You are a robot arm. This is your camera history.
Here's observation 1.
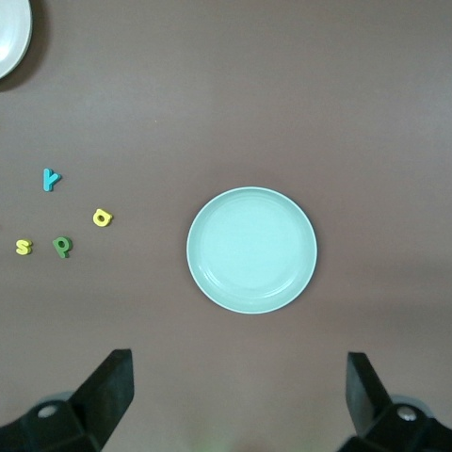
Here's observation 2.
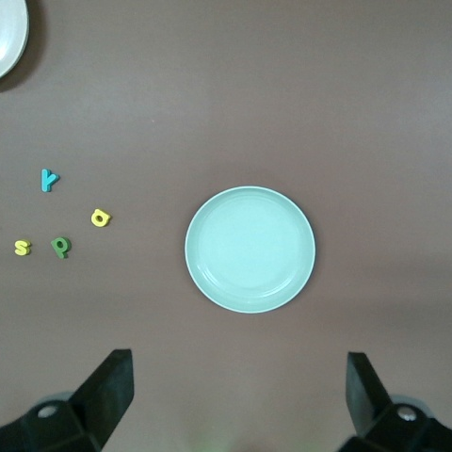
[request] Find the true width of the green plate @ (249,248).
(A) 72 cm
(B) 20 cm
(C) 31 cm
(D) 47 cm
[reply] B
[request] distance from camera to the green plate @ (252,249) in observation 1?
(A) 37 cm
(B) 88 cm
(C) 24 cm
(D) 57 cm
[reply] D
